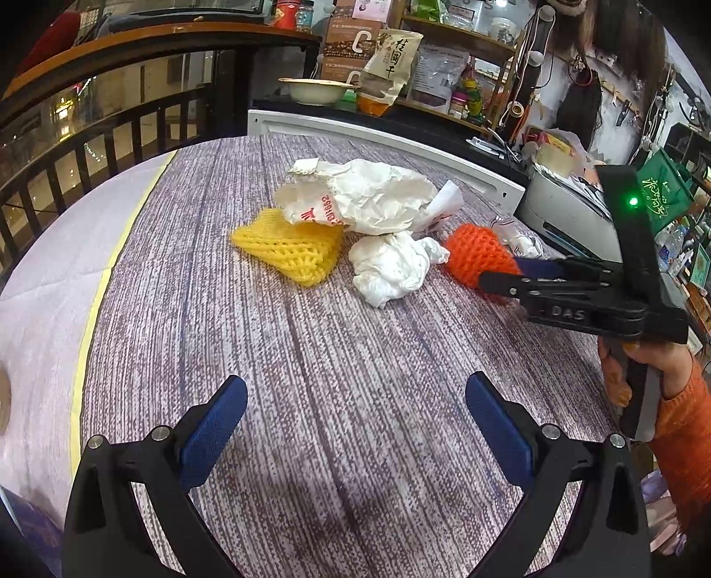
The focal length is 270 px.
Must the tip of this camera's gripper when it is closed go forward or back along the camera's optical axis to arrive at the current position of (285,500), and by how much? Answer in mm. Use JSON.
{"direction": "back", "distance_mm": 26}

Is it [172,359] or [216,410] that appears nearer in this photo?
[216,410]

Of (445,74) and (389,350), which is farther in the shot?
(445,74)

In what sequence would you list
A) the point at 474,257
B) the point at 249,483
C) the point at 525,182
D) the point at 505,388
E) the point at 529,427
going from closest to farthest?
the point at 529,427 → the point at 249,483 → the point at 505,388 → the point at 474,257 → the point at 525,182

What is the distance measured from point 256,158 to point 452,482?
44.7cm

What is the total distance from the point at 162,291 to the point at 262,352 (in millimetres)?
100

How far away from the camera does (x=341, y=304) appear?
0.647 ft

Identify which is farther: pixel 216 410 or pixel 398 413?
pixel 398 413

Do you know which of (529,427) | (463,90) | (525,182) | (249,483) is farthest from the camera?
(463,90)

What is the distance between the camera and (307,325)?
0.180m

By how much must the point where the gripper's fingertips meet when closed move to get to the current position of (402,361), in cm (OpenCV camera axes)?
(3.0, 0.7, 4.4)

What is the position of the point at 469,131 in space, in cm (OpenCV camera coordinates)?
(32.5, -47.9, 63.0)

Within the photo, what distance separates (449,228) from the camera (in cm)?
30.3

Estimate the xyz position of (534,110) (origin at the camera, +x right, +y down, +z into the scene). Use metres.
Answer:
(0.591, -0.622, 0.597)

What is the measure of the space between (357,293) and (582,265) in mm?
207

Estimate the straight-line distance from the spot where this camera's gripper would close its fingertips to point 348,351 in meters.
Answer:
0.042

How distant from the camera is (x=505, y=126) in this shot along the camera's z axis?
677 mm

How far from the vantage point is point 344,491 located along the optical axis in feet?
0.373

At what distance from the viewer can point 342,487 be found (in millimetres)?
115

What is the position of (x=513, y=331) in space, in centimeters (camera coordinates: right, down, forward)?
(13.9, 2.9, 21.1)

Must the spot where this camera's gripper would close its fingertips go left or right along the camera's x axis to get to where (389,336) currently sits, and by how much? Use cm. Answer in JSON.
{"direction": "right", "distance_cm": 2.3}

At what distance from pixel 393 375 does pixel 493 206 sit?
36.2cm

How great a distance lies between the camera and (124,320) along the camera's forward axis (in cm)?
14.8

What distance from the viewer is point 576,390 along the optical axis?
0.580ft

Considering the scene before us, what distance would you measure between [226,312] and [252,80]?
132.2 cm

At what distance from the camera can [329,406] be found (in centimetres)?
14.5

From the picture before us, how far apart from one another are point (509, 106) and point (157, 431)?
105.9cm
